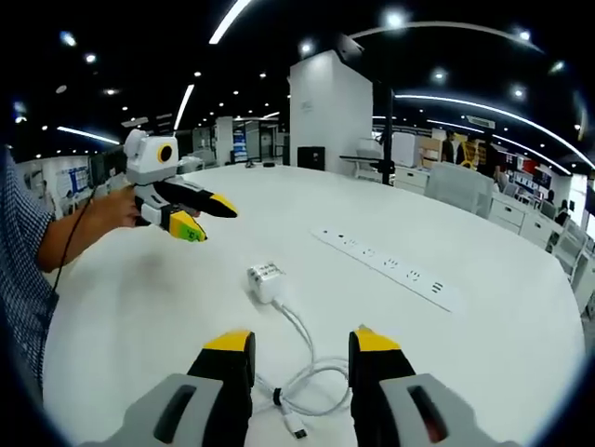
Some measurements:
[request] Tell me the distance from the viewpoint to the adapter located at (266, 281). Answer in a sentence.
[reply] Relative to the camera, the adapter located at (266, 281) sits at a depth of 8 inches.
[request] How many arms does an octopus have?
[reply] Eight arms
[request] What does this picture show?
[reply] A wide-angle view of a white table in a large office-like room, with a power strip, a white plug with a coiled cable, and a person at the left holding a gripper device.
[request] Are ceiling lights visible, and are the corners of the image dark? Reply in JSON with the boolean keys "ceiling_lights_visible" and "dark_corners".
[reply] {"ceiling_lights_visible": true, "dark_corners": true}
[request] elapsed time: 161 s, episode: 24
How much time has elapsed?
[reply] 161 seconds
